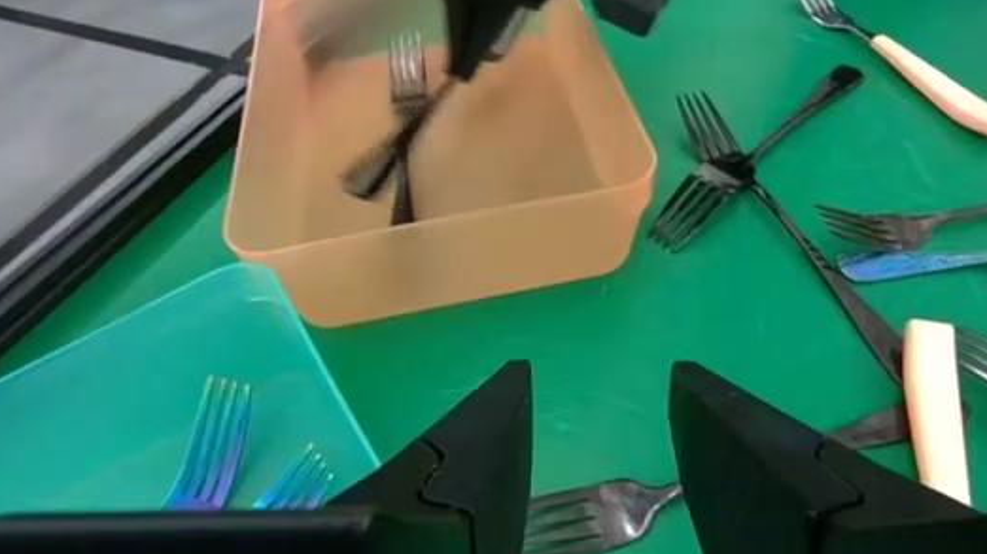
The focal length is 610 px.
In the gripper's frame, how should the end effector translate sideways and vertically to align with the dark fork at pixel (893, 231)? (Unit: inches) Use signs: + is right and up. +6.7, -1.1
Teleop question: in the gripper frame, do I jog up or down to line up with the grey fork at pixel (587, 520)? down
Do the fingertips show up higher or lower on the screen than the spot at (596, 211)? lower
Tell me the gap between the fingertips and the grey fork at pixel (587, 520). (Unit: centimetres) 14.7
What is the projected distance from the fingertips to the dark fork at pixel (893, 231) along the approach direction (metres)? 0.212
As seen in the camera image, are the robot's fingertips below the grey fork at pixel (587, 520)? no
